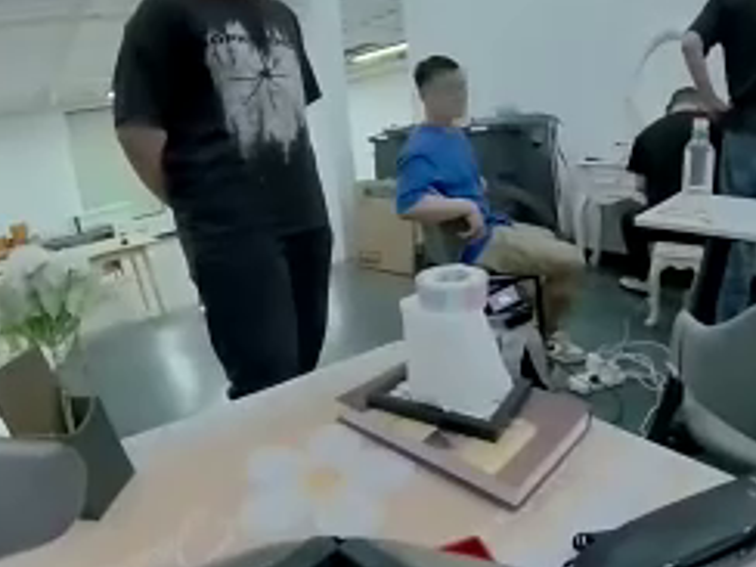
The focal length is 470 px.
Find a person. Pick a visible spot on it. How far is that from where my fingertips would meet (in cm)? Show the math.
Where the fingertips would meet: pixel (320, 520), depth ≈ 10.7 cm
Person: pixel (237, 128), depth ≈ 87.6 cm
Ahead = object depth - fingertip depth = 87.6 - 10.7 = 76.9 cm
Right of the fingertips ≈ -21.5 cm
Down from the fingertips ≈ -39.2 cm
Total distance = √(ahead² + right² + down²) = √(76.9² + (-21.5)² + (-39.2)²) = 89.0 cm
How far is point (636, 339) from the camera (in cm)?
191.6
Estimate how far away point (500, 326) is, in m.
1.415
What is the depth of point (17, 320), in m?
0.435
